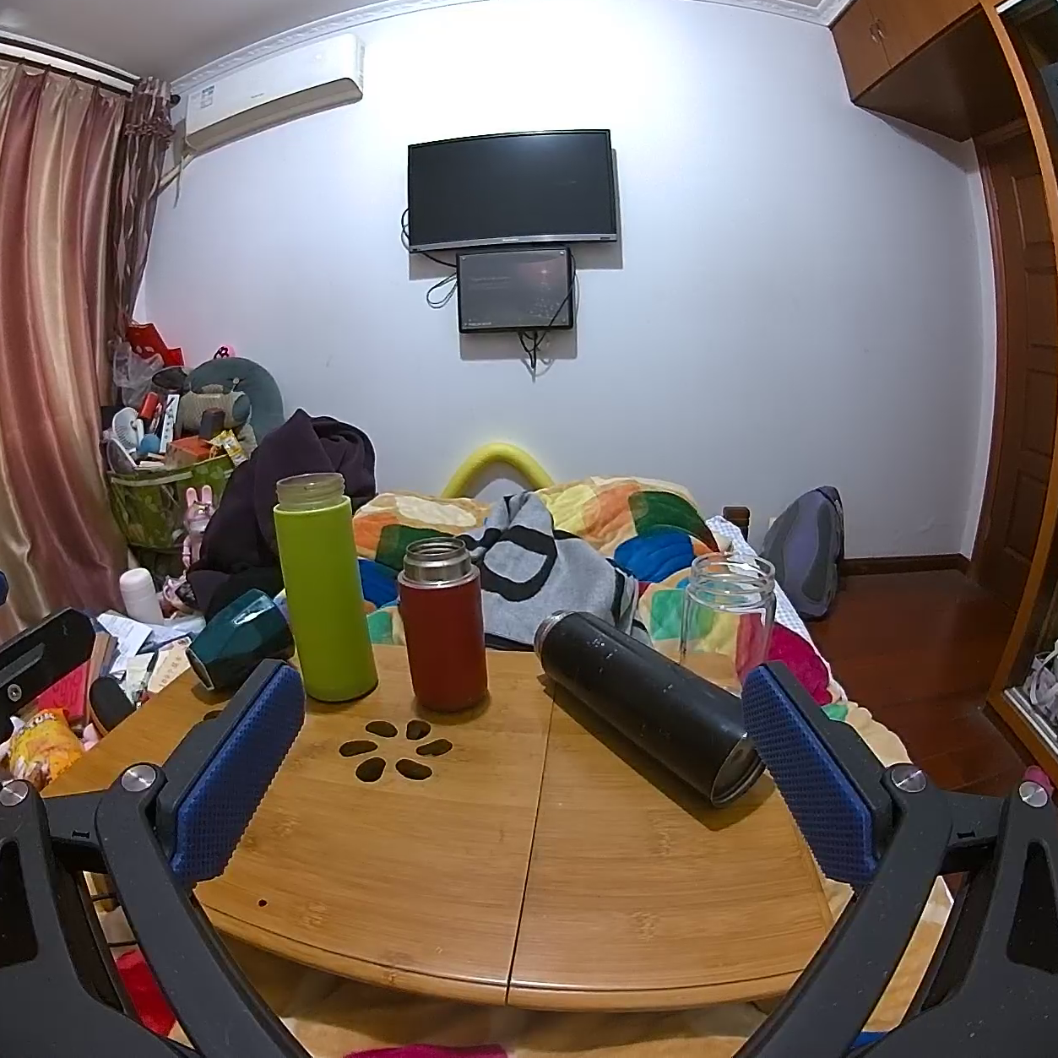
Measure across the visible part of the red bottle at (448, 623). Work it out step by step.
True span ≈ 5.7 cm
Edge pixels: (403, 627), (482, 621)
Span in pixels = √((482 − 403)² + (627 − 621)²) = 79 px
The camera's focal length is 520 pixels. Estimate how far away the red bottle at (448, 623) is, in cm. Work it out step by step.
Distance = focal length × true span / span in pixels = 520 × 5.7 / 79 = 37.5 cm
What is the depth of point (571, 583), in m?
0.677
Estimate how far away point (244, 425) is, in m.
1.755
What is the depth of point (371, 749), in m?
0.332
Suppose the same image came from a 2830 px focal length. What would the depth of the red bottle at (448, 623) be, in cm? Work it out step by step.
Distance = focal length × true span / span in pixels = 2830 × 5.7 / 79 = 204.2 cm
